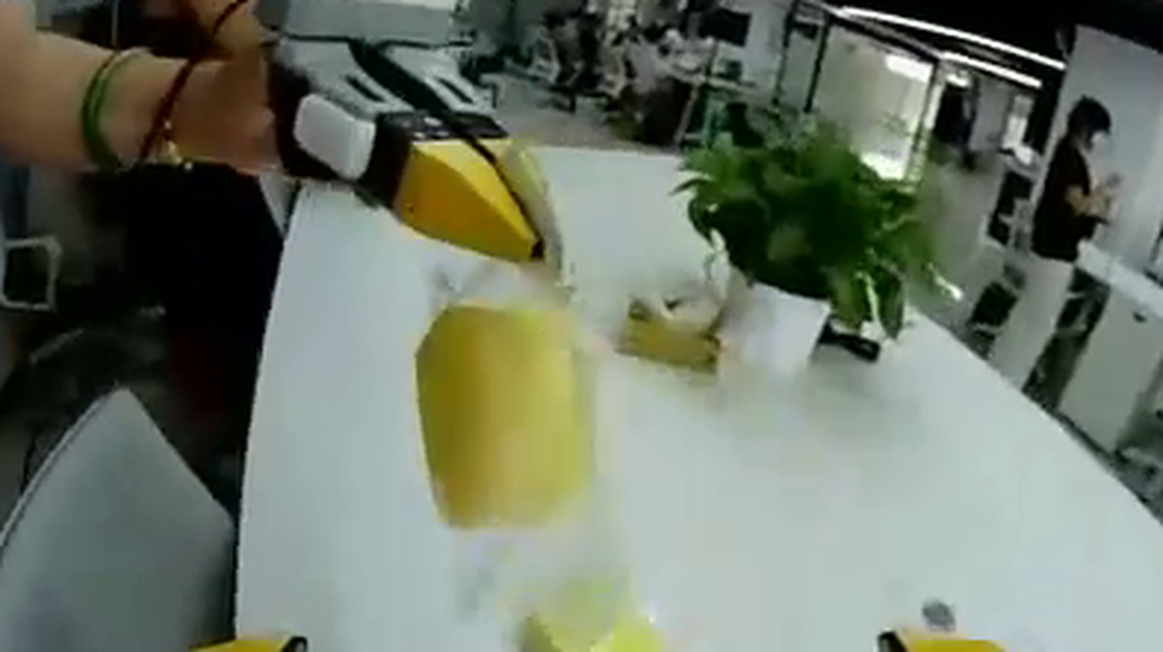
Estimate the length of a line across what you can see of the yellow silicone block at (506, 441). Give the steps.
Real size: about 6.6 cm
Edge pixels: (499, 308), (511, 523)
Size in the image = sqrt((511 - 499)^2 + (523 - 308)^2) = 215 px
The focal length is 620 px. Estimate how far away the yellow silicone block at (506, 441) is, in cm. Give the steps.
Distance = focal length * real size / size in the image = 620 * 6.6 / 215 = 19.0 cm
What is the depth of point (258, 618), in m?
0.398
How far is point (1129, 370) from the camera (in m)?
2.142
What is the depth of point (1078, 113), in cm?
202.5
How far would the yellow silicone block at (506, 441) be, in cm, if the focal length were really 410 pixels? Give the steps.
Distance = focal length * real size / size in the image = 410 * 6.6 / 215 = 12.6 cm
